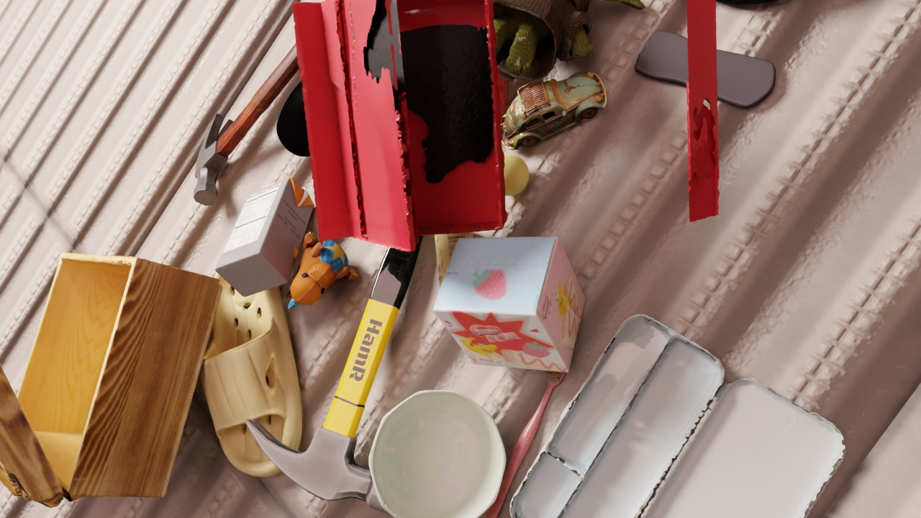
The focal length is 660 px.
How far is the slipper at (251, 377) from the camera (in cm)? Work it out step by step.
Opposite edges: (223, 279), (258, 477)
Real size across the view ≈ 21.9 cm
Size in the image = sqrt((258 - 223)^2 + (477 - 279)^2) = 201 px
Distance = focal length * real size / size in the image = 660 * 21.9 / 201 = 71.9 cm
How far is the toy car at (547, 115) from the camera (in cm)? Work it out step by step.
Opposite edges: (501, 126), (603, 83)
Real size across the view ≈ 10.7 cm
Size in the image = sqrt((603 - 501)^2 + (126 - 83)^2) = 111 px
Distance = focal length * real size / size in the image = 660 * 10.7 / 111 = 63.6 cm
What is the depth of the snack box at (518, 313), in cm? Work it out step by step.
Opposite edges: (433, 305), (584, 304)
Real size across the view ≈ 12.8 cm
Size in the image = sqrt((584 - 433)^2 + (305 - 304)^2) = 151 px
Distance = focal length * real size / size in the image = 660 * 12.8 / 151 = 55.9 cm
